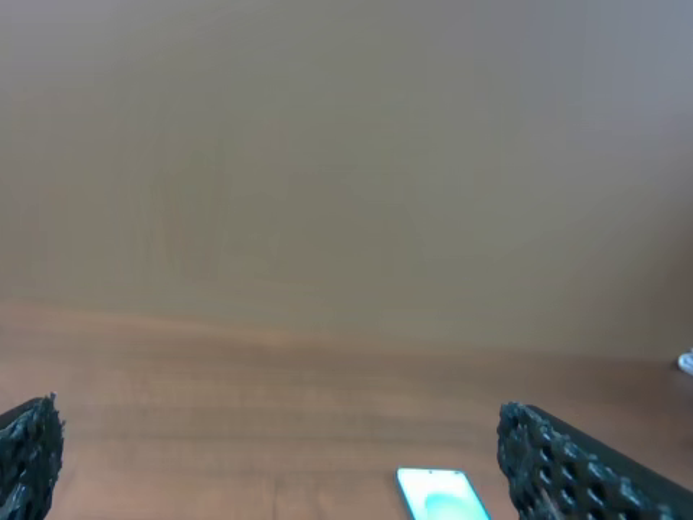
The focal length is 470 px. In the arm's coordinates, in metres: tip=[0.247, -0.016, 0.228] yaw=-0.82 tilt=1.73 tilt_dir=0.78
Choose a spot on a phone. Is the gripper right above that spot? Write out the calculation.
Phone: pixel (438, 490)
Where the gripper would land: below the picture
Offset right in the picture ≈ 0.172 m
Offset up in the picture ≈ 0.254 m
Picture right, in the arm's axes = (cos(yaw), sin(yaw)) = (cos(-0.82), sin(-0.82)) = (0.682, -0.731)
Picture up, in the arm's axes = (-sin(yaw), cos(yaw)) = (0.731, 0.682)
Move = offset right · picture right + offset up · picture up = 0.172 · (0.682, -0.731) + 0.254 · (0.731, 0.682) = (0.303, 0.047) m
Target = tip + move = (0.247, -0.016) + (0.303, 0.047) = (0.550, 0.031) m
Distance to move = √(0.303² + 0.047²) = 0.307 m
Lined up (within 0.02 m)? 0.307 ≥ 0.02, so no
